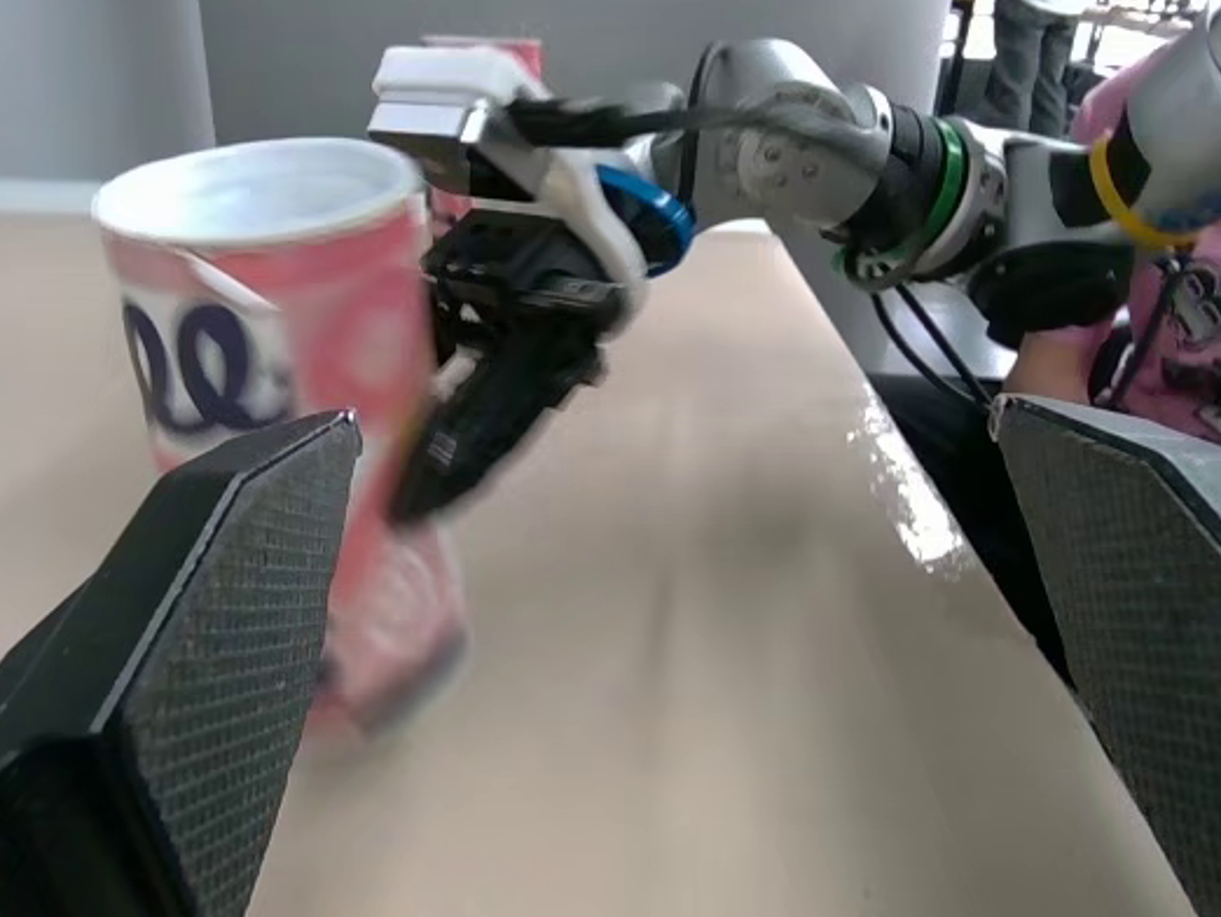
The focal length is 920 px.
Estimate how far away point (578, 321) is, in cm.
26.8
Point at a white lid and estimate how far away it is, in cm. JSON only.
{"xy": [274, 192], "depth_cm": 21.1}
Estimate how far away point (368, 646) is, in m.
0.230
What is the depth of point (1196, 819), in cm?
6.8
